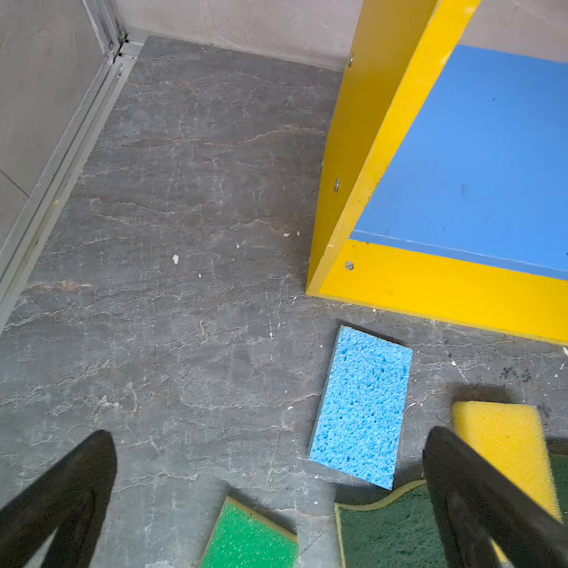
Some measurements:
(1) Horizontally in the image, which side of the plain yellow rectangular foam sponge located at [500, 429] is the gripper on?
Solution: left
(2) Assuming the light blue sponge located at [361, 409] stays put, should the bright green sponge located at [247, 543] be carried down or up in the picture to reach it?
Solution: up
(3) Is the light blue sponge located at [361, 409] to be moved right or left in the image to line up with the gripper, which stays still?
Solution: left
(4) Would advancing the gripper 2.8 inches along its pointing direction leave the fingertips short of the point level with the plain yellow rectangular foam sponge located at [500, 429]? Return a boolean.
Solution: true
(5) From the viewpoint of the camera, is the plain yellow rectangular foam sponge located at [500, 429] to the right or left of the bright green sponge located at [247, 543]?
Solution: right
